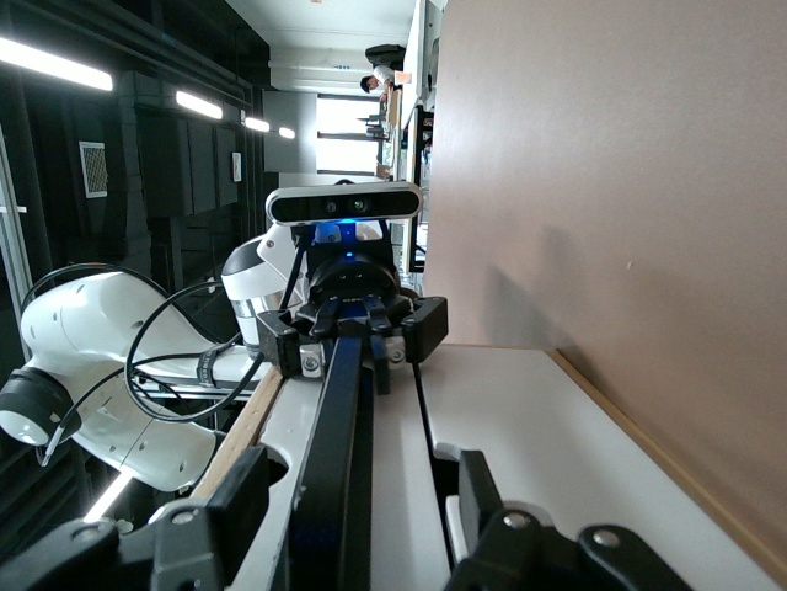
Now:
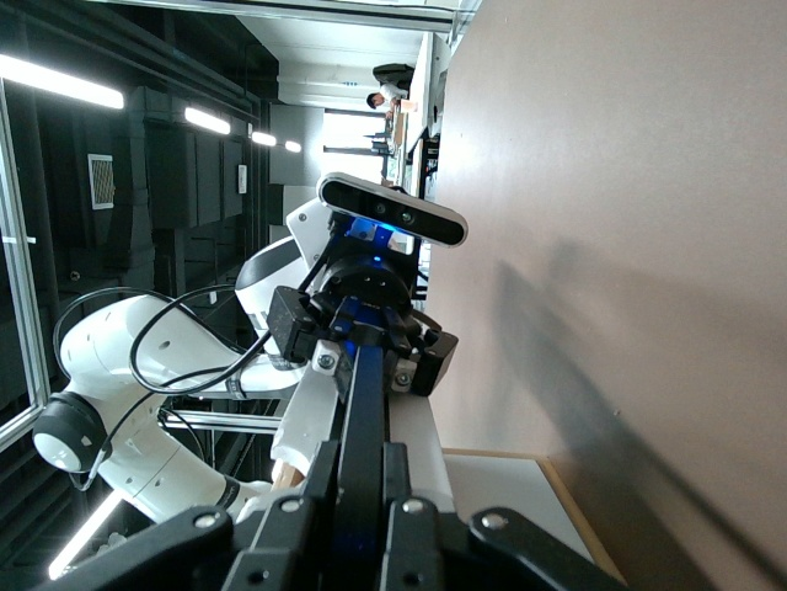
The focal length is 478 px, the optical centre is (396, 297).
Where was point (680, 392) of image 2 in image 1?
[699, 210]
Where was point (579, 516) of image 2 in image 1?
[591, 387]
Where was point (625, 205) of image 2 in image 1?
[633, 50]
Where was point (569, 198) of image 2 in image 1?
[572, 78]
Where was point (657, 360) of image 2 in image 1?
[672, 191]
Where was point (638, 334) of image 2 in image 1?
[650, 175]
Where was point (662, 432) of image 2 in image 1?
[679, 263]
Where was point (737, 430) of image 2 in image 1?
[765, 216]
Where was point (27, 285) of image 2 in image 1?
[20, 256]
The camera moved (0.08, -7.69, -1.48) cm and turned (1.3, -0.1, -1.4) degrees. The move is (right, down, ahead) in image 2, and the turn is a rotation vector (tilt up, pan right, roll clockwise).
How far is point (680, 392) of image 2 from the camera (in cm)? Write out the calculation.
Match in image 1: (699, 210)
Lens distortion: small
With the camera's turn undone = (699, 210) rotated by (-1.3, 0.1, 1.4) degrees = (701, 228)
Disparity in y = 228 − 392 = -164 px
Pixels from centre = 228 − 297 = -69 px
Depth = (focal length × move down − pixels from centre × move ahead) ÷ disparity = (478 × (-7.69) − (-69) × (-1.48)) ÷ (-164) = (-3675.82 − 102.12) ÷ (-164) = -3777.94 ÷ (-164) = 23.0 cm
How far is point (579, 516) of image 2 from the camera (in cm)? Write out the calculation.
Match in image 1: (591, 387)
Lens distortion: small
With the camera's turn undone = (591, 387) rotated by (-1.3, 0.1, 1.4) degrees = (590, 403)
Disparity in y = 403 − 516 = -113 px
Pixels from centre = 403 − 297 = 106 px
Depth = (focal length × move down − pixels from centre × move ahead) ÷ disparity = (478 × (-7.69) − 106 × (-1.48)) ÷ (-113) = (-3675.82 − (-156.88)) ÷ (-113) = -3518.94 ÷ (-113) = 31.1 cm
